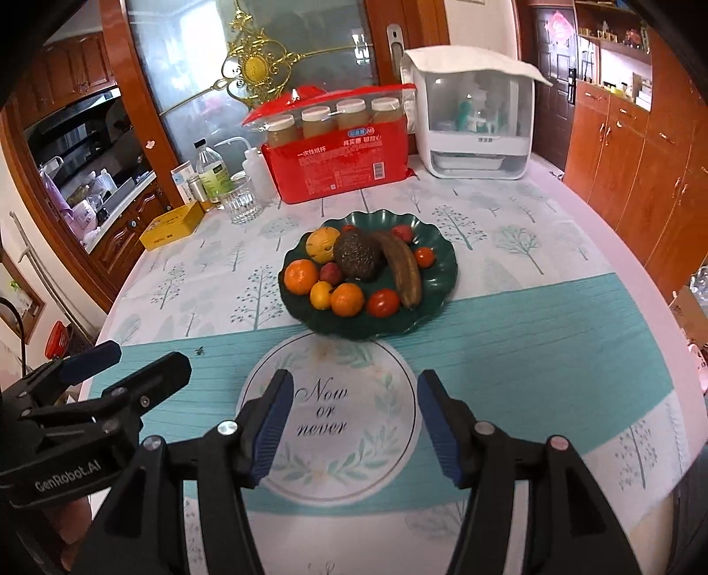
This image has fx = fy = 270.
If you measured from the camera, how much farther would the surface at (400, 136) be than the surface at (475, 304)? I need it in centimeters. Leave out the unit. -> 13.7
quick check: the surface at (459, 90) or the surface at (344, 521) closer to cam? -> surface at (344, 521)
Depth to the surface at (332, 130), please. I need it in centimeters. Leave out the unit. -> 42.7
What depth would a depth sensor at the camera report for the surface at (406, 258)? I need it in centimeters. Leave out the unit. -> 33.0
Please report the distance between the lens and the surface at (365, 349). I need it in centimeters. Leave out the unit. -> 30.4
